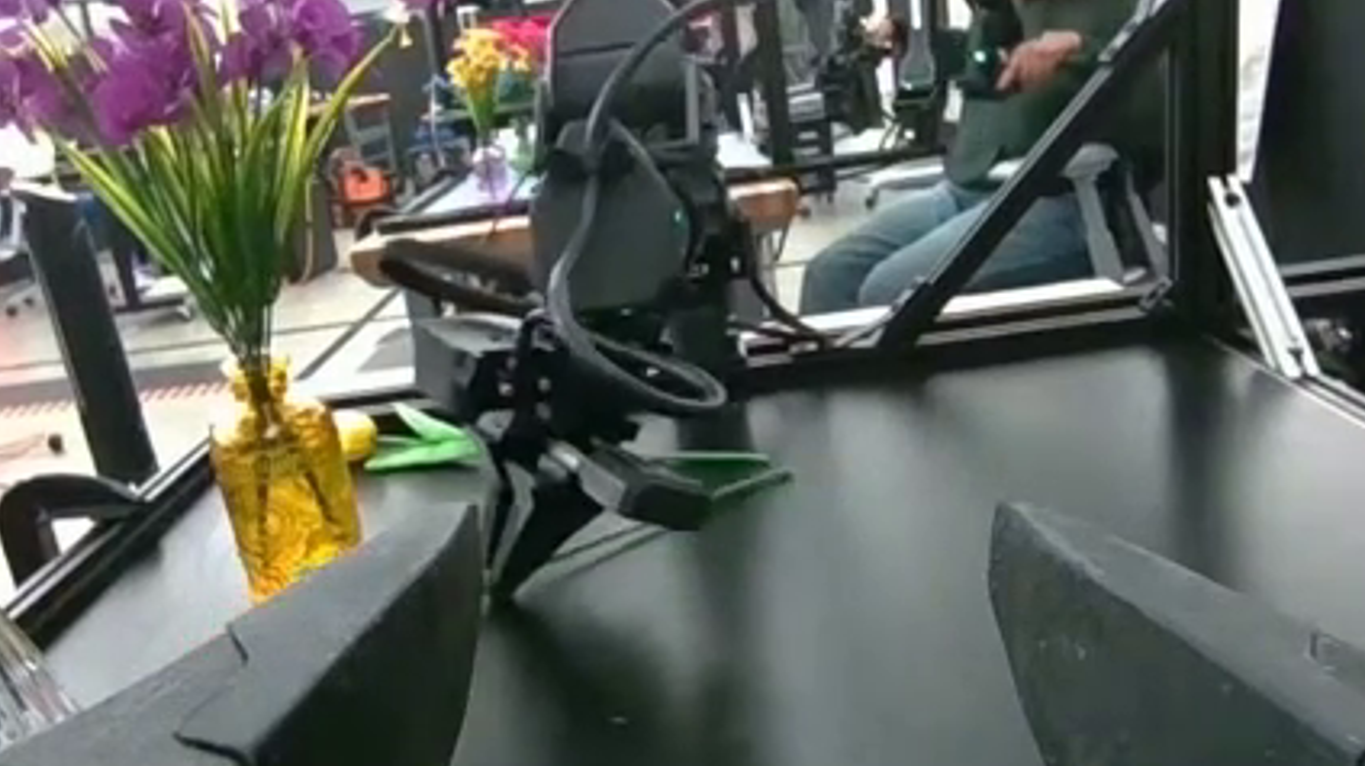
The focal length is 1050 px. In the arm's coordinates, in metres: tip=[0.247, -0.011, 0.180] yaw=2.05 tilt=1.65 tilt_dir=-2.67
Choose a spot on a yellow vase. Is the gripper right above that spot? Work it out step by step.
Yellow vase: pixel (284, 477)
Going straight down, the gripper lands: below the image
Gap right in the image ≈ -0.213 m
Gap up in the image ≈ 0.375 m
Image right, in the arm's axes = (cos(yaw), sin(yaw)) = (cos(2.05), sin(2.05)) = (-0.461, 0.887)
Image up, in the arm's axes = (-sin(yaw), cos(yaw)) = (-0.887, -0.461)
Move = gap right × image right + gap up × image up = -0.213 × (-0.461, 0.887) + 0.375 × (-0.887, -0.461) = (-0.234, -0.362) m
New position = tip + move = (0.247, -0.011) + (-0.234, -0.362) = (0.013, -0.373) m
Length of the move = √((-0.234)² + (-0.362)²) = 0.431 m
Lined up (within 0.02 m)? 0.431 ≥ 0.02, so no
